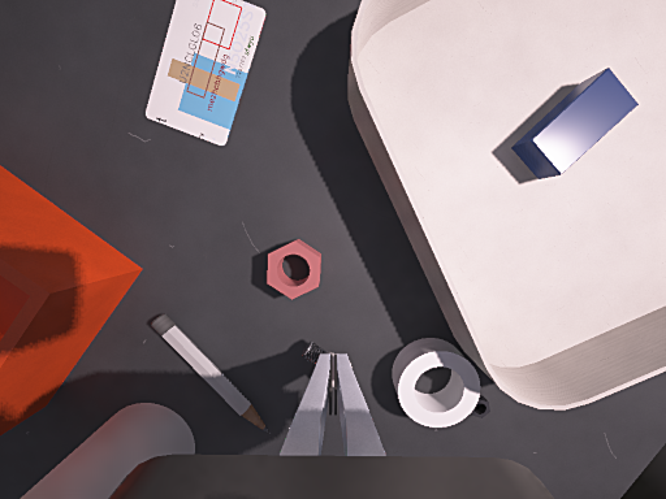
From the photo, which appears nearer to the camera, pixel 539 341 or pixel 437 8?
pixel 437 8

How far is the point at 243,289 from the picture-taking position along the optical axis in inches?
7.34

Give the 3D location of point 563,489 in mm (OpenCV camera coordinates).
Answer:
(173, 180, 202)

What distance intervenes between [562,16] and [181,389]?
34.8 cm

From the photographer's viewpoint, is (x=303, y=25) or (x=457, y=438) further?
(x=457, y=438)

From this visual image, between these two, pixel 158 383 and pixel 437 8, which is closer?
pixel 437 8

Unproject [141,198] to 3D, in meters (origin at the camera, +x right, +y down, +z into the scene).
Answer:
(-0.128, -0.034, 0.180)

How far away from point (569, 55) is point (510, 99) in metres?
0.042

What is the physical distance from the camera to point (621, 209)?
0.175 metres

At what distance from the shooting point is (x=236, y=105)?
172 millimetres

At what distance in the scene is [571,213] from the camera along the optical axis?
0.175m

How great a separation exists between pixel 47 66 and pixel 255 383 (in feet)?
0.814

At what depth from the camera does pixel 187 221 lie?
181mm

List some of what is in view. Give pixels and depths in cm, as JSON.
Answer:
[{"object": "block", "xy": [575, 125], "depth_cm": 15.1}, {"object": "tray", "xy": [502, 226], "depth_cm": 17.7}, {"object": "pencil", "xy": [207, 369], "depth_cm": 18.3}, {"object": "nut", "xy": [284, 280], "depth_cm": 17.4}, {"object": "card", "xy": [204, 66], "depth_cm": 16.9}]

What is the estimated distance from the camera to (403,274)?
18.4cm

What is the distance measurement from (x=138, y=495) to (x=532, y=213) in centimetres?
22.5

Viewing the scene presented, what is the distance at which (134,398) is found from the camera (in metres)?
0.197

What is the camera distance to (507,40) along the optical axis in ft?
0.537
